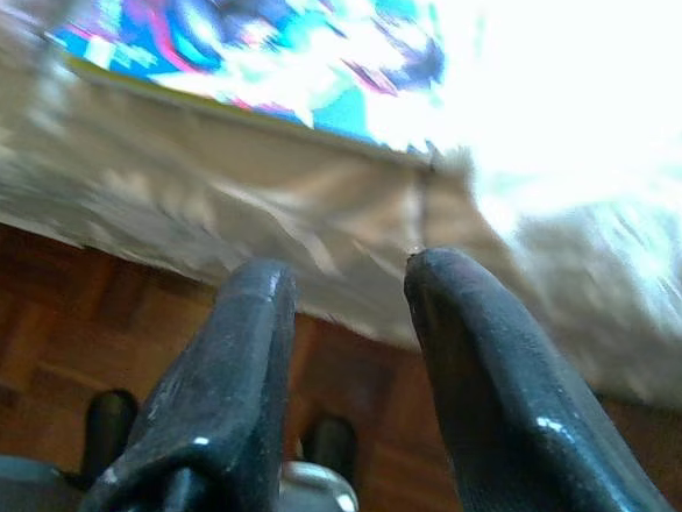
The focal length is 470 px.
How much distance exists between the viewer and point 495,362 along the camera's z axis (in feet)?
0.203

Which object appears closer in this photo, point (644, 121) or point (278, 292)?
point (278, 292)

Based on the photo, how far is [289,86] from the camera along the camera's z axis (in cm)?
26.5

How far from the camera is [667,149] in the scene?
0.870 feet

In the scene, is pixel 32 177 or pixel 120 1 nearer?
pixel 120 1

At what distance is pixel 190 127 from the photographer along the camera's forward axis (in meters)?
0.299

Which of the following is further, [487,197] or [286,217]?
[286,217]

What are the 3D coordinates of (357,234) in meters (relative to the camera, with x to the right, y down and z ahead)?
(0.011, -0.014, 0.306)

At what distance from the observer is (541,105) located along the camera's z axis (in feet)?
0.884

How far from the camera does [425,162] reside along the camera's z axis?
0.263 metres

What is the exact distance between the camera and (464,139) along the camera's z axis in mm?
258

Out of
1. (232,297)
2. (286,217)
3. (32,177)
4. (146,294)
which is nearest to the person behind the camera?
(232,297)

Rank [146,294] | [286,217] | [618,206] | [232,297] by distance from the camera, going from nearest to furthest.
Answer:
[232,297] < [618,206] < [286,217] < [146,294]

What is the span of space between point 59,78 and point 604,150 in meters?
0.338

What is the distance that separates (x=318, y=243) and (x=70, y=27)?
0.198 m

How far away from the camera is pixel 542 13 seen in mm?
281

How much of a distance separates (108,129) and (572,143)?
289 mm

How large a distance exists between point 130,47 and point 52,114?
0.083m

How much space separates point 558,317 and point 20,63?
38.3 cm

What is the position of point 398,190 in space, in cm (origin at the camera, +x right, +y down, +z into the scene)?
(3.4, -3.9, 28.0)

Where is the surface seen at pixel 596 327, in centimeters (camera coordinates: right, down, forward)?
(16.6, 4.7, 30.3)

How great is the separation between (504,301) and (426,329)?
0.079ft

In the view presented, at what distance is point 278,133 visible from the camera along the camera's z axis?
0.932ft
